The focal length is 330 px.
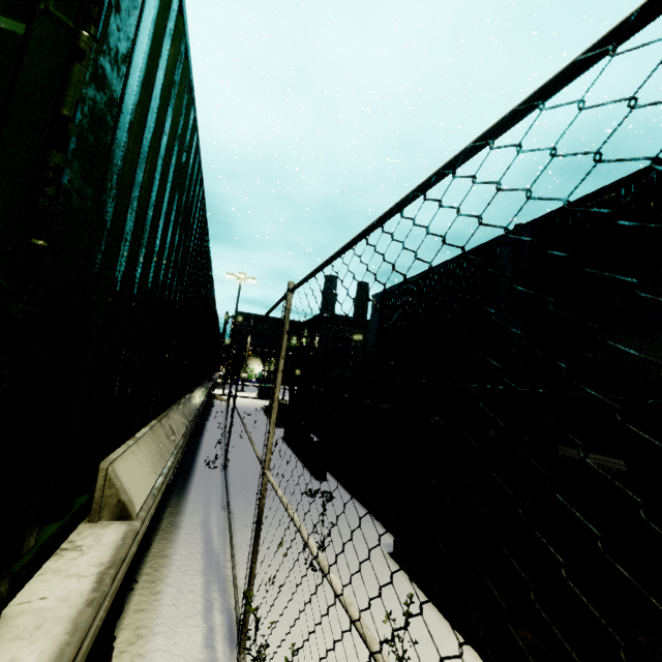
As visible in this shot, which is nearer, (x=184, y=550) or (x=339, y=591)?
(x=339, y=591)

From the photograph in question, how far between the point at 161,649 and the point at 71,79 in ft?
11.6

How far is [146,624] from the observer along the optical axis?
2.71 meters

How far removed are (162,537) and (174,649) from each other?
1.76 metres

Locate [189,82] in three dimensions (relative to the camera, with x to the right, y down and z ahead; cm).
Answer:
(-93, -164, 219)

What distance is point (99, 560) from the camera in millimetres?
1210

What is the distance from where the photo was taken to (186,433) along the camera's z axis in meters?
3.52

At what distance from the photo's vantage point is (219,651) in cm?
265

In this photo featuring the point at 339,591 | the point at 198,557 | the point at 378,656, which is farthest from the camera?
the point at 198,557

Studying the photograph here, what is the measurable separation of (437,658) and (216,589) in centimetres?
217

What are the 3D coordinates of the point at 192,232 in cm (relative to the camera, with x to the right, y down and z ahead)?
(-141, -101, 337)

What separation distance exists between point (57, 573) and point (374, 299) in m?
15.5

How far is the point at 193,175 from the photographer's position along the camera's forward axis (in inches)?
114

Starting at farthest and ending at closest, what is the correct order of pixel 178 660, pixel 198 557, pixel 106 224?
pixel 198 557
pixel 178 660
pixel 106 224

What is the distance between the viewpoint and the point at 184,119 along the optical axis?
7.63 feet

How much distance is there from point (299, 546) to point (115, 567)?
4.04 m

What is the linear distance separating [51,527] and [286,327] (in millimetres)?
2021

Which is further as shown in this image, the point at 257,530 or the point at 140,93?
the point at 257,530

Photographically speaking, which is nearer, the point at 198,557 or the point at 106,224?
the point at 106,224

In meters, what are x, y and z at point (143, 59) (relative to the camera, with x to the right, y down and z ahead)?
(-0.80, -1.16, 1.42)

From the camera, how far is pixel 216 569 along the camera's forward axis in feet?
12.1

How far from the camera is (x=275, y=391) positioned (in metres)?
2.84

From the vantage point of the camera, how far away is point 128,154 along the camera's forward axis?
1.41m
